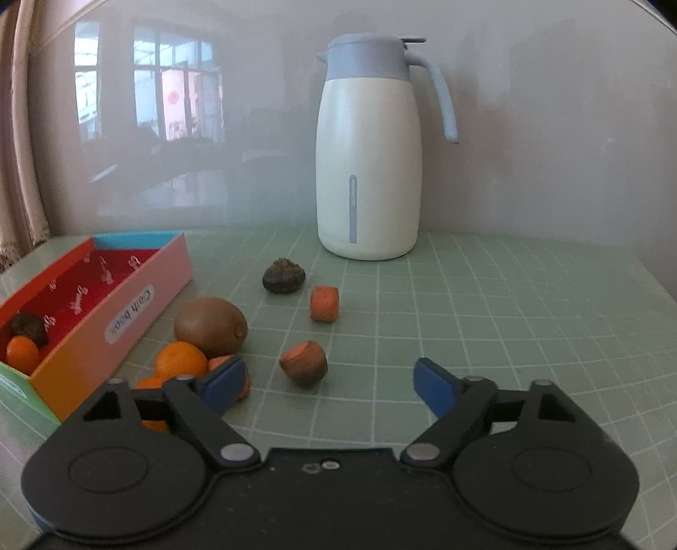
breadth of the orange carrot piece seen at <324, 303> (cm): 2.4
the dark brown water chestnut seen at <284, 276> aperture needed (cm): 3.9
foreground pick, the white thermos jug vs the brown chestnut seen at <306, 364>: brown chestnut
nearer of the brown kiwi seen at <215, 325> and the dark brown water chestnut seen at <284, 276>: brown kiwi
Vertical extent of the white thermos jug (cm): 25.4
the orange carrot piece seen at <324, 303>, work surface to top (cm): 2.9
